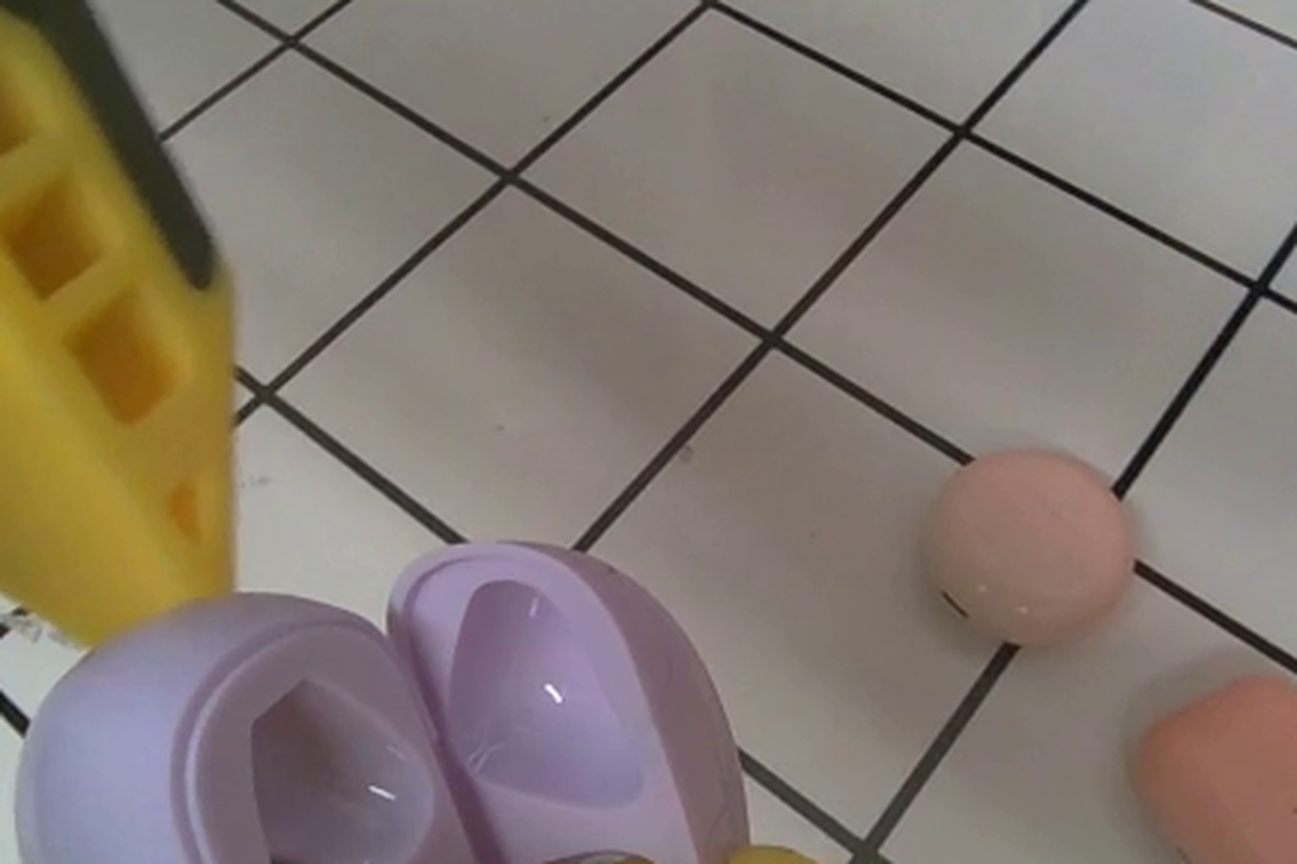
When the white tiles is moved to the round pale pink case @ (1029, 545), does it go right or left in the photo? right
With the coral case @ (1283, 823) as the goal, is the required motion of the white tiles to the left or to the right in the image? right
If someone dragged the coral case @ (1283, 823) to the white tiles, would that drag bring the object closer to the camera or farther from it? farther
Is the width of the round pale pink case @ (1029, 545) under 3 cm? no
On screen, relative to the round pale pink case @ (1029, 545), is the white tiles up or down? up
